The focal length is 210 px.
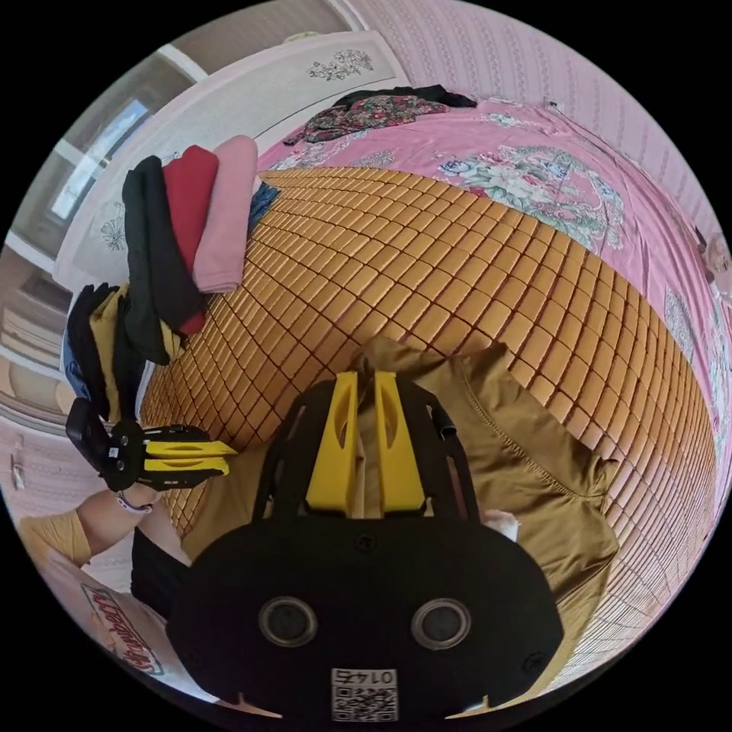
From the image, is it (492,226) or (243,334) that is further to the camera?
(243,334)

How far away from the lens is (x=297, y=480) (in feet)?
0.206

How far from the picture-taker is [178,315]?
252 millimetres

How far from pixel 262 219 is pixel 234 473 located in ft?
1.472

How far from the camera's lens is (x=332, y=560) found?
3.9 centimetres

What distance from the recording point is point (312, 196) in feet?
1.015

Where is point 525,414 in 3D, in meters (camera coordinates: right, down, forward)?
(0.134, 0.035, 0.146)

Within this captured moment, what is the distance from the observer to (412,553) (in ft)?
0.132

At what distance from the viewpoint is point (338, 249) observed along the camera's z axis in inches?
9.67

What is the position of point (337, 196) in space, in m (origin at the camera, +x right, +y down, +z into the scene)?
(-0.045, -0.292, 0.284)

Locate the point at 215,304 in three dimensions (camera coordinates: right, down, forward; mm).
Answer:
(-262, -118, 311)

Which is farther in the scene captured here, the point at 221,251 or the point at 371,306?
the point at 221,251

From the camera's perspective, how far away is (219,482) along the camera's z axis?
0.218 meters

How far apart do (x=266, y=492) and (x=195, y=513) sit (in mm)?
348

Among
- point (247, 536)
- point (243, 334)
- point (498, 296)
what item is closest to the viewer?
point (247, 536)

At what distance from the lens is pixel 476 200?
8.19 inches

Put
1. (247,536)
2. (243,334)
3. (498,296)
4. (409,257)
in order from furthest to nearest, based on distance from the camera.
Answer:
1. (243,334)
2. (409,257)
3. (498,296)
4. (247,536)

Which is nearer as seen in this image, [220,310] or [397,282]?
[397,282]

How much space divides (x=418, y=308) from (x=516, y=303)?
98mm

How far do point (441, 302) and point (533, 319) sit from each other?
92 mm

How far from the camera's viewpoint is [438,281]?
0.197 m

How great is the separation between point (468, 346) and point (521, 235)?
16.5 cm

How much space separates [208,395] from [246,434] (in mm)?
106
